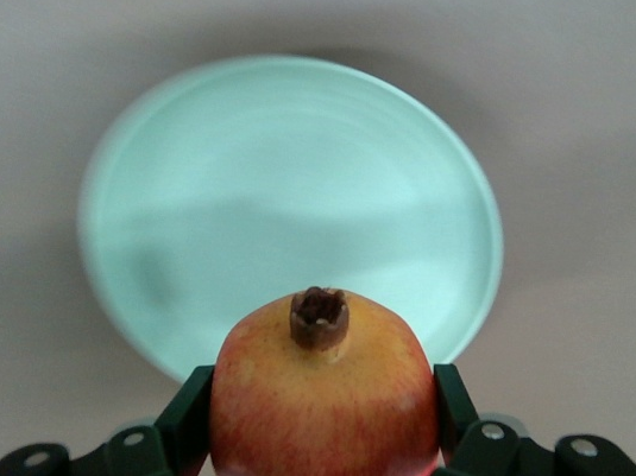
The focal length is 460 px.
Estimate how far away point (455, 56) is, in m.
0.229
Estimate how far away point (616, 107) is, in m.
0.239
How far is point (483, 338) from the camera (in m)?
0.305
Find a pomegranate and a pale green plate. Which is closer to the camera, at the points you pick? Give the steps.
Pomegranate: pixel (323, 412), depth ≈ 11.6 cm
Pale green plate: pixel (268, 177), depth ≈ 25.4 cm
Comparison: 11.6 < 25.4
Answer: pomegranate
